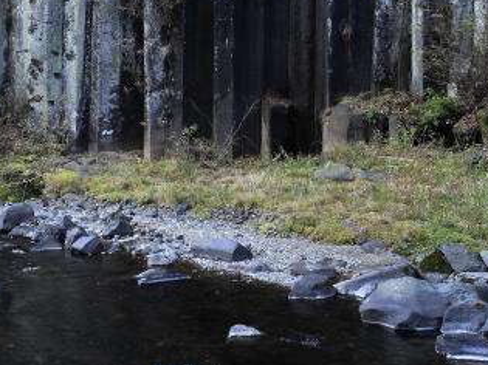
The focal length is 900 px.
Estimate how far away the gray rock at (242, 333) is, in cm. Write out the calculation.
Edge pixels: (227, 332), (264, 332)
True size ≈ 27.4 cm
Size in the image = 264 − 227 = 37 px
Distance = focal length × true size ÷ size in the image = 900 × 27.4 ÷ 37 = 666.5 cm
